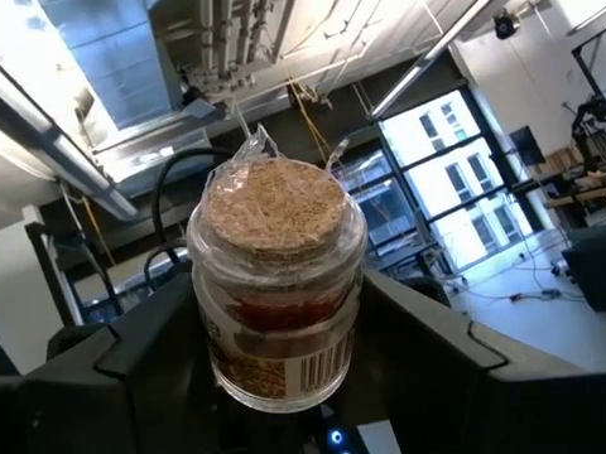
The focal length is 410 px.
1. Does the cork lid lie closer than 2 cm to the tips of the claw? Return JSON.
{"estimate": false}
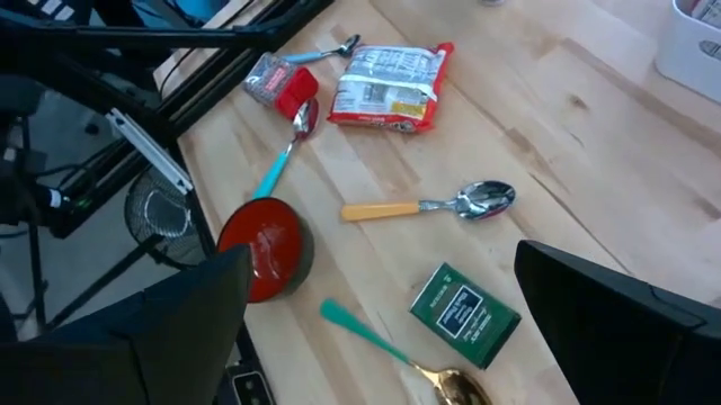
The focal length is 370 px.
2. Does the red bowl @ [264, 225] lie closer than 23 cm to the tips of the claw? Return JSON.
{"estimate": false}
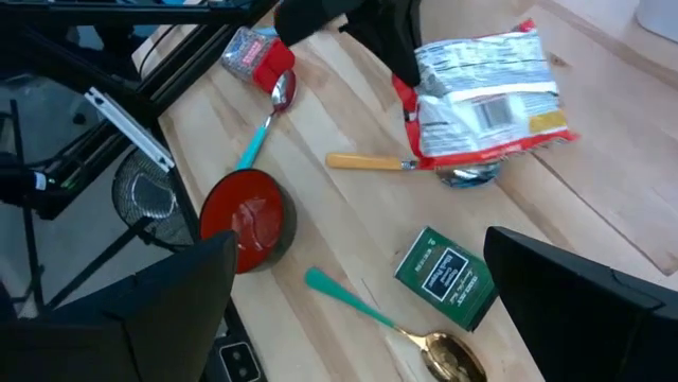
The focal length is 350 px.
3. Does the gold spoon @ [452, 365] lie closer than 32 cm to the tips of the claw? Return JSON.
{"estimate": true}
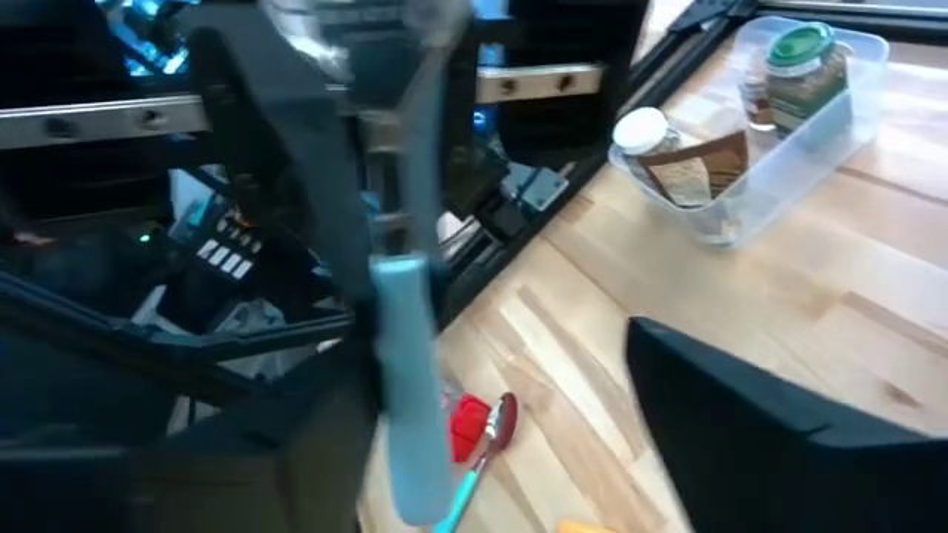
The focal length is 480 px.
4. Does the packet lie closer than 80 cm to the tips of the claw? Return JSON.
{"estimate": true}
